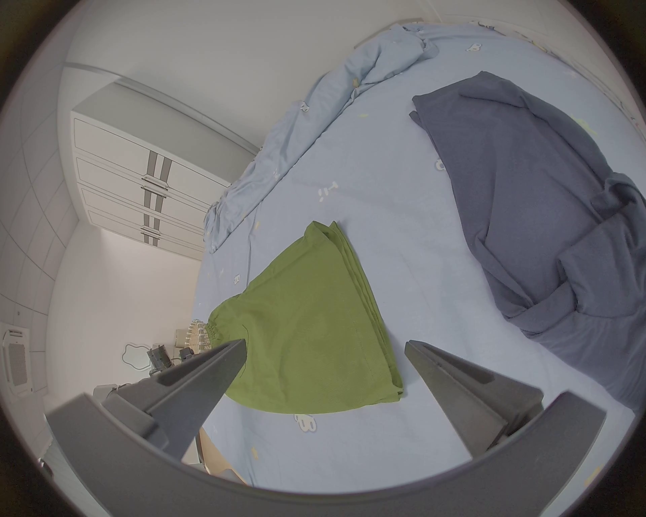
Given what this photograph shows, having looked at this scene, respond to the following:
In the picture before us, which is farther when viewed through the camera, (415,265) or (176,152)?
(176,152)

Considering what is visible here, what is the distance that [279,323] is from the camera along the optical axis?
277 millimetres

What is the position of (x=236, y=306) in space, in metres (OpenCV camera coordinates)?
(-0.209, 0.115, 0.387)

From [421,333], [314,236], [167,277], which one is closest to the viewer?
[421,333]

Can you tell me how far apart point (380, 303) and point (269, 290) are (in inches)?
8.56

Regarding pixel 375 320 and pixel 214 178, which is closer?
pixel 375 320

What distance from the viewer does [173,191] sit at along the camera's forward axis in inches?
42.17

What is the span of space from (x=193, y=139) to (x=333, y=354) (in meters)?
1.61

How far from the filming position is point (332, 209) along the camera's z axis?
30.8 centimetres

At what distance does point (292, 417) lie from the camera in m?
0.23

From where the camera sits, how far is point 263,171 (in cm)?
56.9

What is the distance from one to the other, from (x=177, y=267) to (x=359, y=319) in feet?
9.60

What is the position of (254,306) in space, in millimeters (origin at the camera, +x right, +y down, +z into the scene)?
(-145, 100, 346)

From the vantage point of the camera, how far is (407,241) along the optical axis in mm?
197

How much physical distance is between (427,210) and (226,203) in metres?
0.95

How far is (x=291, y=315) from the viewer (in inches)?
10.46

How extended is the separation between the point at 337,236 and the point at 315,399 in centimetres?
22.8

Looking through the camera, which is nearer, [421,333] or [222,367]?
[222,367]

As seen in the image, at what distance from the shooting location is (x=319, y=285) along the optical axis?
0.842 feet

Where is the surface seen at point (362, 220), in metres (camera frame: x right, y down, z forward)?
(0.059, -0.057, 0.254)

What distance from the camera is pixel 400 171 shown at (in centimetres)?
22.9

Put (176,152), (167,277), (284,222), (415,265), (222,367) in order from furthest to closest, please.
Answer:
(167,277), (176,152), (284,222), (415,265), (222,367)

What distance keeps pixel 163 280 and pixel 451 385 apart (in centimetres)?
323.4
